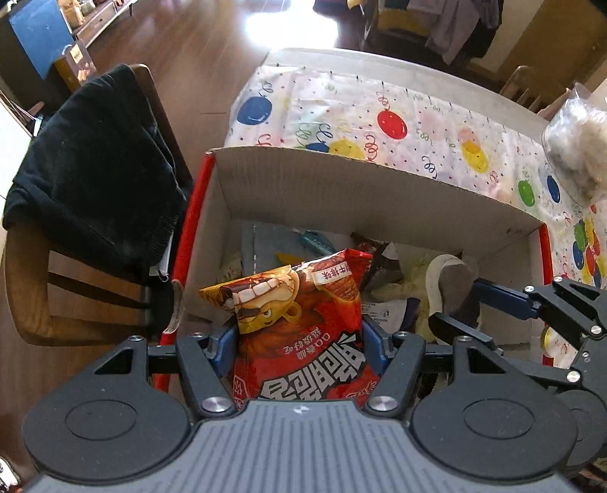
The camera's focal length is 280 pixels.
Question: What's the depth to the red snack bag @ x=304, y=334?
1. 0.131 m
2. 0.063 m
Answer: 1

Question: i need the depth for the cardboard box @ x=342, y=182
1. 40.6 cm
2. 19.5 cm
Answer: 2

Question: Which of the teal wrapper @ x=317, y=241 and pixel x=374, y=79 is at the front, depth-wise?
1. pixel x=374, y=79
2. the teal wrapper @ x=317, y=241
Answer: 2

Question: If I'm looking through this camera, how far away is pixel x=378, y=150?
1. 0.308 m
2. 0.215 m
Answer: 1

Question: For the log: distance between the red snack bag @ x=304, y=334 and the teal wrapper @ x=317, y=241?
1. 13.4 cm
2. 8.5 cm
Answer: 1

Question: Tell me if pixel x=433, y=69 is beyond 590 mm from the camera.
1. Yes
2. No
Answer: 2

